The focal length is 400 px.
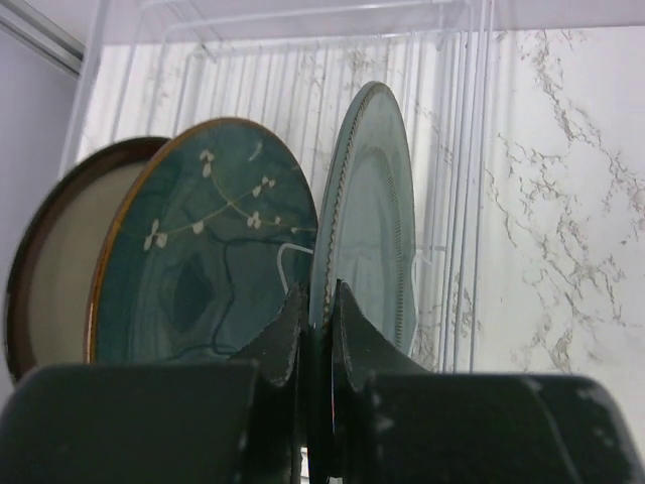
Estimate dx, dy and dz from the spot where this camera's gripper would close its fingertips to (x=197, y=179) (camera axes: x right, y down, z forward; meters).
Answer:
(-0.066, -0.051, 0.053)

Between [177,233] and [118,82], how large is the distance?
36.0 cm

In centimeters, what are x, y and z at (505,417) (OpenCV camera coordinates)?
(1.4, 1.4, 3.2)

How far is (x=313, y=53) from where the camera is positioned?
39.2 cm

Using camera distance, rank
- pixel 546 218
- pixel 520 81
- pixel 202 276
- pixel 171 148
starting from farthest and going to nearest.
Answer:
pixel 520 81 → pixel 546 218 → pixel 202 276 → pixel 171 148

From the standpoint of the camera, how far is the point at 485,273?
31.7cm

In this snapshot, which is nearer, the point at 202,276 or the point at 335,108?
the point at 202,276

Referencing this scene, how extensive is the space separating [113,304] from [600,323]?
1.046 ft

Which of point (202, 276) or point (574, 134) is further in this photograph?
point (574, 134)

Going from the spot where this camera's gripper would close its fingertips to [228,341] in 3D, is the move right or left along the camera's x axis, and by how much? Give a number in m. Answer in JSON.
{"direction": "left", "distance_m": 0.058}

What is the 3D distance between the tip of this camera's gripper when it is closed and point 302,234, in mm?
159

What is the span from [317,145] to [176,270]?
0.22 meters

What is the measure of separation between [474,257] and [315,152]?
0.561 ft

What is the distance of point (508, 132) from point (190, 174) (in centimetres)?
26.5

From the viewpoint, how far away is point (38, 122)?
0.46 m

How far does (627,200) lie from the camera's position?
29.9 cm

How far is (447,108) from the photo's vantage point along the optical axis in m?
0.35

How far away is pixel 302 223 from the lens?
306 millimetres

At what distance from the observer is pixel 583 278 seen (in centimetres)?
29.8

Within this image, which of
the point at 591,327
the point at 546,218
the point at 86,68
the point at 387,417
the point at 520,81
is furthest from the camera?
the point at 86,68

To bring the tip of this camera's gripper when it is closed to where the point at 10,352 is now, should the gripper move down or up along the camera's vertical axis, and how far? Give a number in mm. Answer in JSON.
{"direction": "down", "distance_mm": 29}

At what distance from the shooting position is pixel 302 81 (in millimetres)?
391

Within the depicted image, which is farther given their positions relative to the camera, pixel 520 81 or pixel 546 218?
pixel 520 81

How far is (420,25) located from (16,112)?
17.52 inches

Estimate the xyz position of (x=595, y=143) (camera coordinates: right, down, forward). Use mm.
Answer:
(213, -79, 312)

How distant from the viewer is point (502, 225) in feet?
1.05

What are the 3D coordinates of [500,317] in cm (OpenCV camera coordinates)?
(13.5, 5.8, 30.8)
